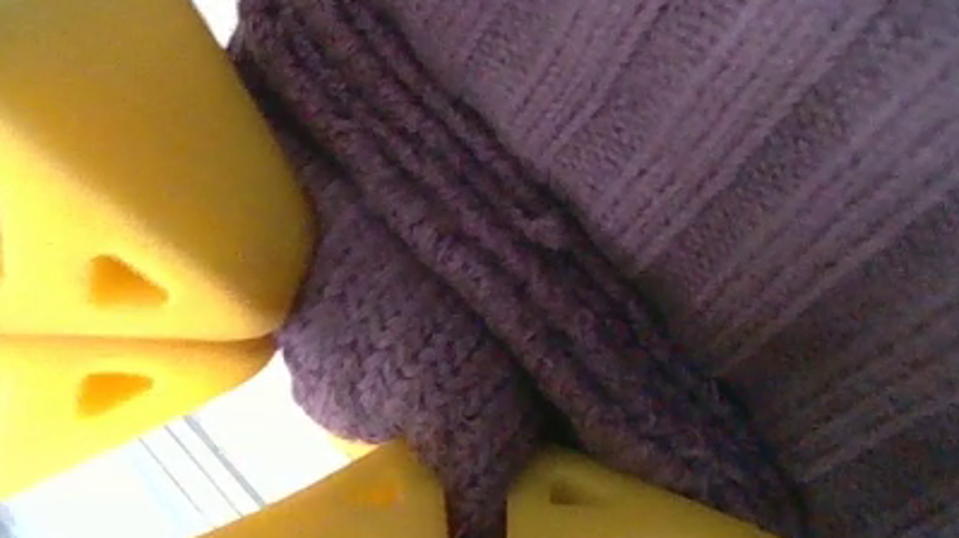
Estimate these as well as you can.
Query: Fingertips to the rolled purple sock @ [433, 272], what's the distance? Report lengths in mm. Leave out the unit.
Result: 24
